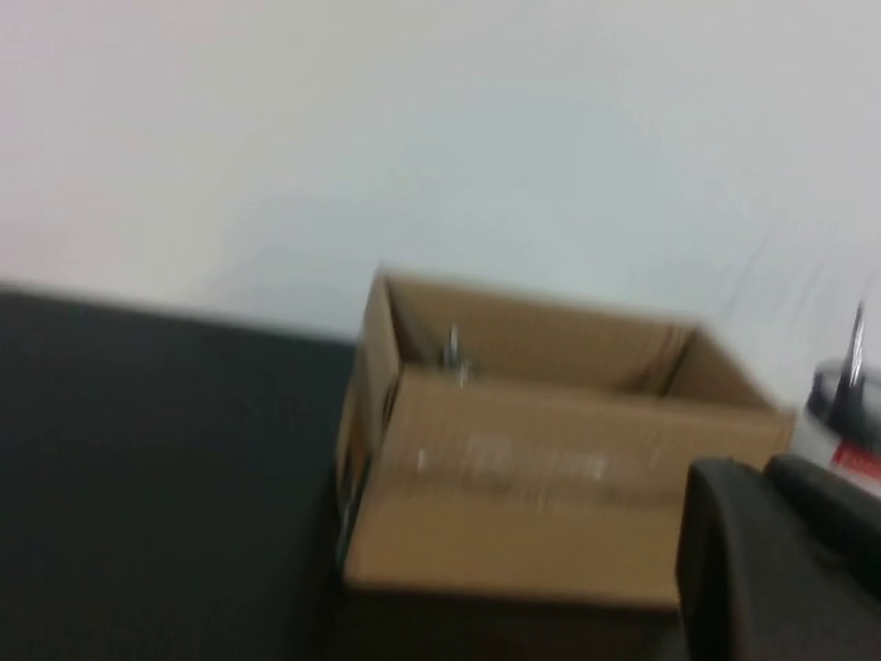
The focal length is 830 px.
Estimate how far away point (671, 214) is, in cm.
61.0
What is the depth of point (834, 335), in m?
0.690
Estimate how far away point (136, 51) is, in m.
0.503
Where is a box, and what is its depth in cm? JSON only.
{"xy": [527, 478], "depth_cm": 36.3}
